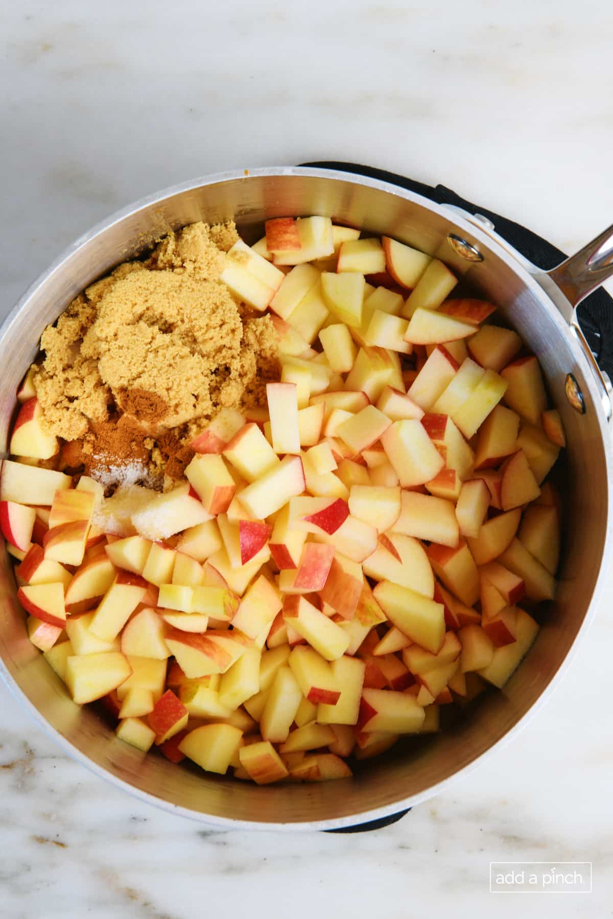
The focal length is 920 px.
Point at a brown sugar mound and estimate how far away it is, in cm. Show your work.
Position in the image: (155, 350)
Opposite edges: (47, 427), (231, 295)
Span in pixels = √((231 - 47)² + (427 - 295)²) = 226 px
Real span ≈ 8.5 cm
Distance = focal length · real span / span in pixels = 920 · 8.5 / 226 = 34.6 cm
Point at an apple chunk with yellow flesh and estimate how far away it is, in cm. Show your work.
Position in the image: (280, 706)
Opposite edges: (272, 743), (288, 667)
Span in pixels = √((288 - 272)² + (743 - 667)²) = 78 px
Real span ≈ 3.0 cm
Distance = focal length · real span / span in pixels = 920 · 3.0 / 78 = 35.4 cm
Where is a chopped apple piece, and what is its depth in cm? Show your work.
Position in the image: (511, 652)
Opposite edges: (491, 682), (532, 619)
Span in pixels = √((532 - 491)² + (682 - 619)²) = 75 px
Real span ≈ 2.9 cm
Distance = focal length · real span / span in pixels = 920 · 2.9 / 75 = 35.6 cm
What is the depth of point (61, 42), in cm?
40.9
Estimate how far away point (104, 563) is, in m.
0.353
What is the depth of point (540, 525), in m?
0.362
